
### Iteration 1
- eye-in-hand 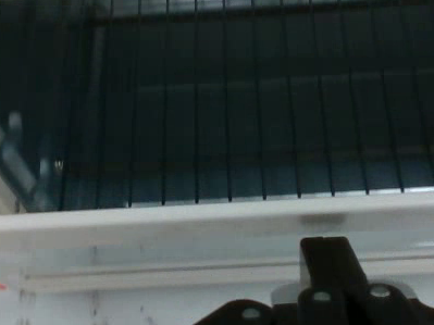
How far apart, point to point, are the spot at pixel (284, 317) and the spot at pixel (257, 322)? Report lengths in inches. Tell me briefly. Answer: 0.5 inches or so.

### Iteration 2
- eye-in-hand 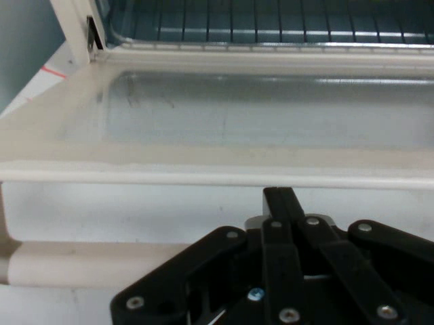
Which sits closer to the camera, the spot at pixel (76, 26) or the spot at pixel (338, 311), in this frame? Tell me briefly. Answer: The spot at pixel (338, 311), it seems.
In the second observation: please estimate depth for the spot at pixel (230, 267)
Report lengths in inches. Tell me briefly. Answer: Roughly 5.3 inches from the viewpoint.
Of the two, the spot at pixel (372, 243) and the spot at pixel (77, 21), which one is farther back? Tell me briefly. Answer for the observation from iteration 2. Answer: I'd go with the spot at pixel (77, 21).
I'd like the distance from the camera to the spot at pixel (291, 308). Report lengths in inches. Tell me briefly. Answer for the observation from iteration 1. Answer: Depth: 5.8 inches.
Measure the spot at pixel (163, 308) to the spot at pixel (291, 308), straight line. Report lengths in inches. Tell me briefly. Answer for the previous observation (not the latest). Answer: Close to 13.4 inches.
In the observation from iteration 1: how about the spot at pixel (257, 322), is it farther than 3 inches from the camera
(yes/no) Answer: Yes
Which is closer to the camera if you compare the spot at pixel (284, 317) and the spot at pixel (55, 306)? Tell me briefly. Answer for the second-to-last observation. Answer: The spot at pixel (284, 317), by the look of it.
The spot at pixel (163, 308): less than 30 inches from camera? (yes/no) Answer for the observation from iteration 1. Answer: Yes
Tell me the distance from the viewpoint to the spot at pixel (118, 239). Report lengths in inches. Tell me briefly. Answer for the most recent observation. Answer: It's 13.0 inches away.
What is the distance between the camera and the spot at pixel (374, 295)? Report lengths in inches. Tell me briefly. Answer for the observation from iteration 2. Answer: Its depth is about 3.9 inches.
